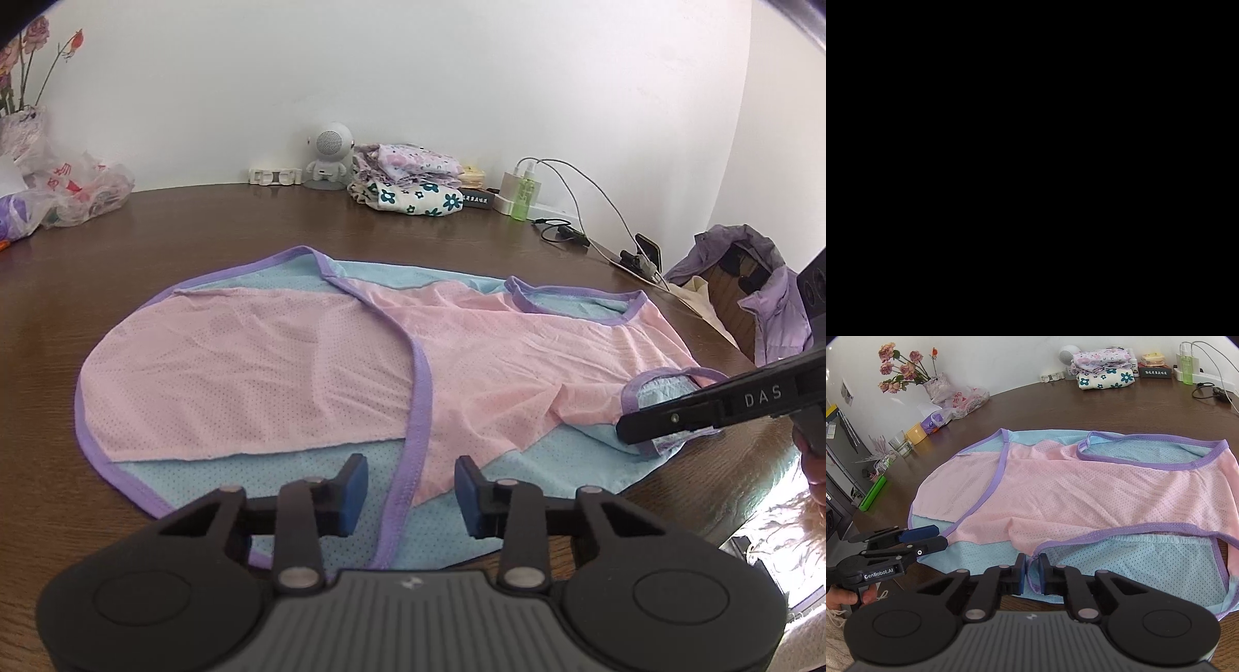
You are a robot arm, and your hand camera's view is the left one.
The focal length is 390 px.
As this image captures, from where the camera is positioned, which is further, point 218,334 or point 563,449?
point 218,334

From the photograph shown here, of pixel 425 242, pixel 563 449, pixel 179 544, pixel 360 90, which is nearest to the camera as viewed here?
pixel 179 544

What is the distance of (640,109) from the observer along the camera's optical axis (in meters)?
0.723

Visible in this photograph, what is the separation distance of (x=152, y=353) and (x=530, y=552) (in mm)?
235

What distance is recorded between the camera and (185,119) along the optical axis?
1.693 ft

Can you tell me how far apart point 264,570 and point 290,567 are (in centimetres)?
7.9

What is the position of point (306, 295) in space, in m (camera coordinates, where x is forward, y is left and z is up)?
(0.287, 0.083, 0.062)

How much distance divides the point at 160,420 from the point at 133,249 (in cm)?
29.9

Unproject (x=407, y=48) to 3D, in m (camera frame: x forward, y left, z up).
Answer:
(0.554, 0.012, 0.641)

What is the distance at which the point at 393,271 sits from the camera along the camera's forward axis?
0.356 m

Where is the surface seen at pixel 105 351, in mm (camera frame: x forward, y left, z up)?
(188, 197, 15)

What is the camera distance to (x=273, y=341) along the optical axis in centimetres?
23.6

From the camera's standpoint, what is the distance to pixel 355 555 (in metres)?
0.139

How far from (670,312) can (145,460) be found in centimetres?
62.1

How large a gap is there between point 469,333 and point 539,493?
0.203m

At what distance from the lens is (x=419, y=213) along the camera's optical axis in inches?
22.03

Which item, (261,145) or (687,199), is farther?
(687,199)

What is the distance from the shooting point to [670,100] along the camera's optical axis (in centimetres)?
70.5

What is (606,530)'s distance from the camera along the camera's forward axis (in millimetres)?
72

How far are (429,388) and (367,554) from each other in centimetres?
11.1

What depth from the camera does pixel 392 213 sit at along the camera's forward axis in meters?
0.559

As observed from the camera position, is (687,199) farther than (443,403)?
Yes

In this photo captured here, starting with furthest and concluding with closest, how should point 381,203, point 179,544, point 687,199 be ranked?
point 687,199 → point 381,203 → point 179,544
